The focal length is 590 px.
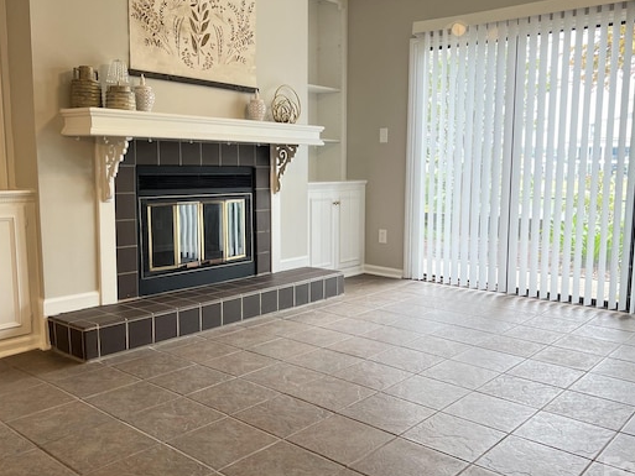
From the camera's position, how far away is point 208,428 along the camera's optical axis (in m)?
2.30

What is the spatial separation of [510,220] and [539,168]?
1.48ft

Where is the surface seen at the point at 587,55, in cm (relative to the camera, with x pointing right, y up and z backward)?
(190, 129, -404)

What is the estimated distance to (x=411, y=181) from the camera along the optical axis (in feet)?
16.7

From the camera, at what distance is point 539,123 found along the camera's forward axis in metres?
4.31

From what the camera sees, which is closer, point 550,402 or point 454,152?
point 550,402

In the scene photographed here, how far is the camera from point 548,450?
6.89 feet

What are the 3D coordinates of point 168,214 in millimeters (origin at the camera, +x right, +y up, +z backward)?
(-937, 149, -3729)

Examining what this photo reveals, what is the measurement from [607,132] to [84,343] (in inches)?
141

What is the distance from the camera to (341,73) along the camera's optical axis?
215 inches

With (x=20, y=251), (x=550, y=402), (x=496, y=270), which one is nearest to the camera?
(x=550, y=402)

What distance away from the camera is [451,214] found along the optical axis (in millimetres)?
4865

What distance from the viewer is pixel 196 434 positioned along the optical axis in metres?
2.25

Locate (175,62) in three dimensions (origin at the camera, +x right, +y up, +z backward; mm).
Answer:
(-888, 1099, -3677)

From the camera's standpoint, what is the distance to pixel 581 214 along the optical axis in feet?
13.5

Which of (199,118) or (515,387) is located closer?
(515,387)

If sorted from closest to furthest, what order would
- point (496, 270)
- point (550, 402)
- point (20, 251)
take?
point (550, 402)
point (20, 251)
point (496, 270)

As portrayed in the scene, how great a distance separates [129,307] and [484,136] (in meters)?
2.94

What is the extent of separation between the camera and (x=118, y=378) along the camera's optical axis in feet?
9.25

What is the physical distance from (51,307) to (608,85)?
3.82 metres

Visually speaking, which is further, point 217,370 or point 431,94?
point 431,94

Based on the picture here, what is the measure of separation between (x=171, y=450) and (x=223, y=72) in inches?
104

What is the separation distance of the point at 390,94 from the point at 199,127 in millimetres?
2235
